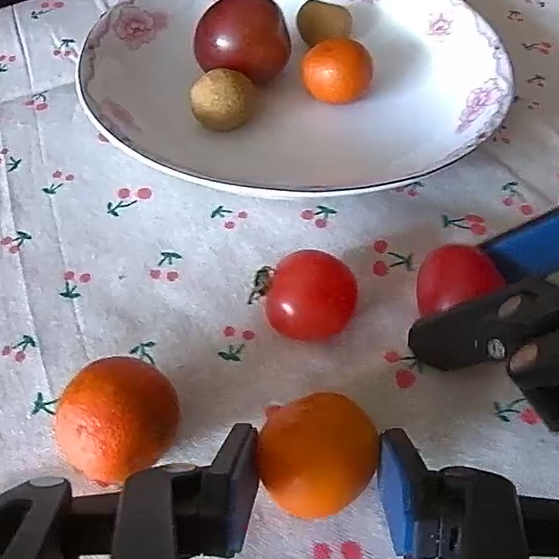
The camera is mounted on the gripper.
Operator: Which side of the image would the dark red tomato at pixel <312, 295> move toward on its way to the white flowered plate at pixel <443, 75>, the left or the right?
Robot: right
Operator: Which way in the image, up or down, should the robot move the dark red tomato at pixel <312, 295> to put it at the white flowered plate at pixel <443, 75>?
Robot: up
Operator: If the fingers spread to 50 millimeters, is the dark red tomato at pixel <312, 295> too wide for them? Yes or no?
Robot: no
